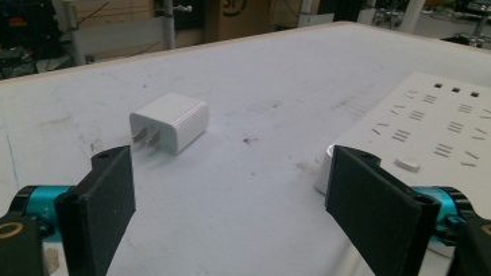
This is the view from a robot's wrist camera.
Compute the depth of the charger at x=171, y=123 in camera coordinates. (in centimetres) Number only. 21.7
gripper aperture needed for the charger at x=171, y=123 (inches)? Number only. 2.5
